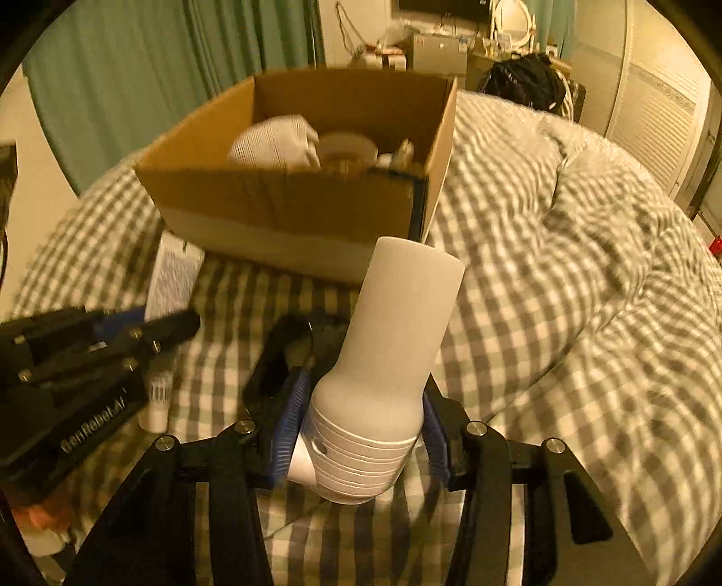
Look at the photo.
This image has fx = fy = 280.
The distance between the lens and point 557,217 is 8.8 in.
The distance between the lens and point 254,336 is 7.4 in.
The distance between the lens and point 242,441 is 2.7 in.
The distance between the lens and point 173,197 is 6.1 in.
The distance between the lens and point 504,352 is 6.1 in.
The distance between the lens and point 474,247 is 8.4 in.
